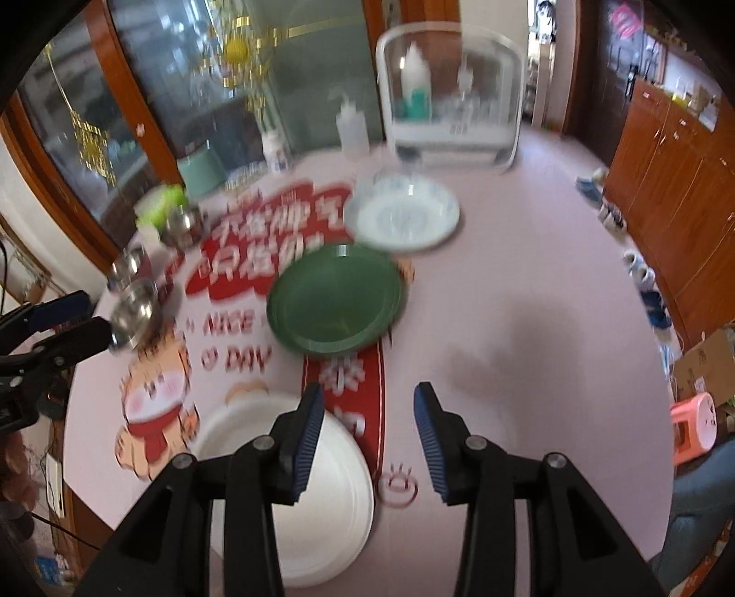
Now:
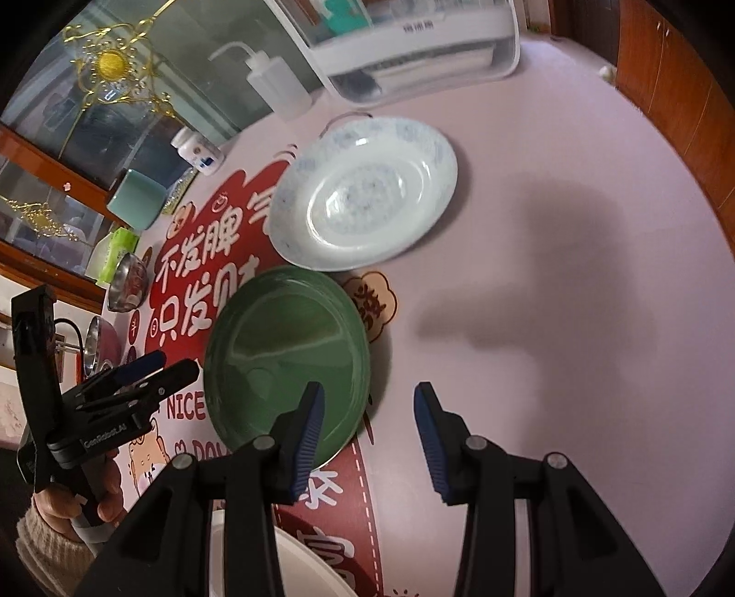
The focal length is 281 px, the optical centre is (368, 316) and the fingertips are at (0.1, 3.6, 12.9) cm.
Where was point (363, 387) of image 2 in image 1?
[390, 307]
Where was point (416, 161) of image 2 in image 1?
[436, 208]
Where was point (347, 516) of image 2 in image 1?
[364, 402]
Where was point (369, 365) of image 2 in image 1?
[398, 298]
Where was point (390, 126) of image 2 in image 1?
[425, 185]
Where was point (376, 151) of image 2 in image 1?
[414, 198]
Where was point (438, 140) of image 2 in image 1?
[452, 199]
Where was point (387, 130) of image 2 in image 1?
[423, 187]
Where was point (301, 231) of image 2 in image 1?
[363, 228]
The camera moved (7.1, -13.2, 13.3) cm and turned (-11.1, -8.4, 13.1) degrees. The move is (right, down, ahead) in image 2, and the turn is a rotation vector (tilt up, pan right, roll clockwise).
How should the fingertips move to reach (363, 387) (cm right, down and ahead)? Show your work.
Match in image 1: (390, 307)
Lens distortion: small
With the camera's turn undone = (390, 307) rotated by (11.1, 8.4, -13.1) degrees = (424, 241)
Disparity in y = 241 - 387 = -146 px
Pixels from centre = 241 - 316 = -75 px
Depth = (focal length · move down - pixels from centre · move ahead) / disparity = (281 · (-13.2) - (-75) · 13.3) / (-146) = (-3709.2 - (-997.5)) / (-146) = -2711.7 / (-146) = 18.6 cm
Right of the camera = (x - centre x) · depth / focal length = (363 - 368) · 18.6 / 281 = -0.3 cm
Down from the camera = (y - centre y) · depth / focal length = (387 - 316) · 18.6 / 281 = 4.7 cm
From the fingertips = (right, down, depth) - fingertips = (-0.3, 4.7, 18.6) - (0.1, 3.6, 12.9) = (-0.4, 1.1, 5.7) cm
If I closed now, would that point be between the fingertips? no
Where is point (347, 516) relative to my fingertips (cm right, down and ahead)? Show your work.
Match in image 1: (364, 402)
Lens distortion: too large to triangulate
Depth ≈ 17.9 cm
Right of the camera ≈ -1.7 cm
Down from the camera ≈ 15.7 cm
From the fingertips = (right, down, depth) - fingertips = (-1.7, 15.7, 17.9) - (0.1, 3.6, 12.9) = (-1.8, 12.1, 5.0) cm
If I closed now, would that point be between the fingertips? no
